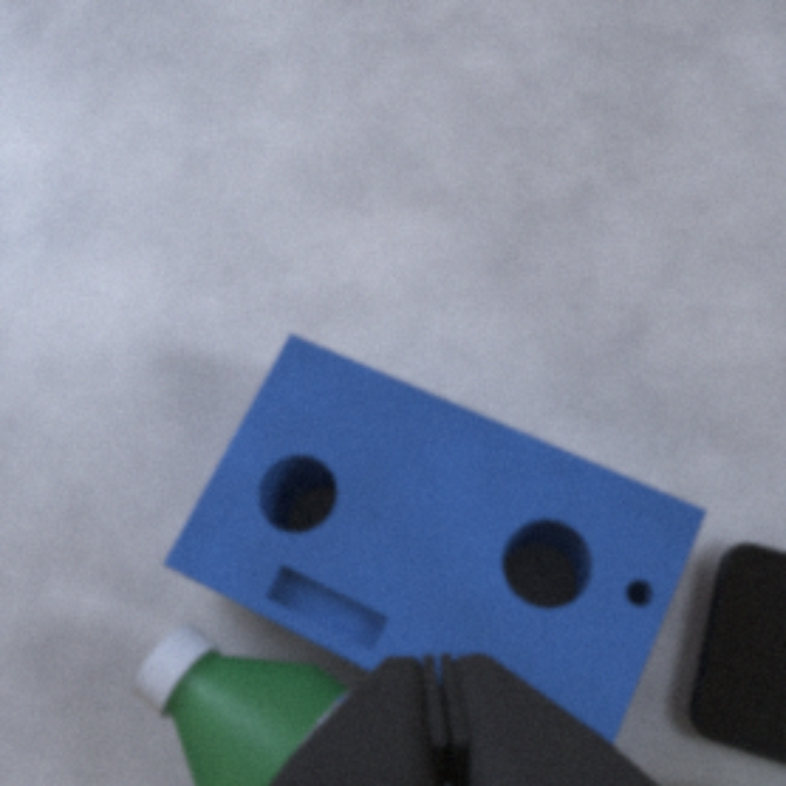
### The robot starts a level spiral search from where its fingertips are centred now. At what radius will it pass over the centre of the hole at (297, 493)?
Roughly 0.085 m.

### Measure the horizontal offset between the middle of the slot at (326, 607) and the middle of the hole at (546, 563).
Roughly 0.074 m.

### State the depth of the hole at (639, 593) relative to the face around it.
Roughly 0.012 m.

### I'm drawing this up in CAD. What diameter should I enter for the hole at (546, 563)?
Roughly 0.029 m.

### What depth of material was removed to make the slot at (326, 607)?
Roughly 0.006 m.

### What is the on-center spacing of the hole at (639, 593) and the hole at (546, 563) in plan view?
Roughly 0.031 m.

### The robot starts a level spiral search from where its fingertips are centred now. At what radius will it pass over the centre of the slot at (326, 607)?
Roughly 0.050 m.

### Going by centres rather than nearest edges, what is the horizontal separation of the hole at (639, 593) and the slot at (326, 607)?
Roughly 0.102 m.

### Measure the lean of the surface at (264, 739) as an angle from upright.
Roughly 79 deg.

